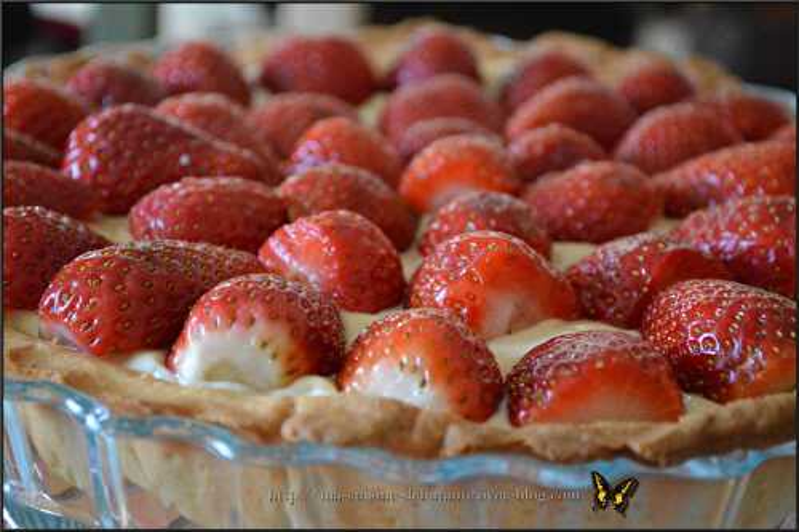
the red strawberry near 135,293 actual length - 3.9 centimetres
the red strawberry near 135,293 camera depth - 28.3 centimetres
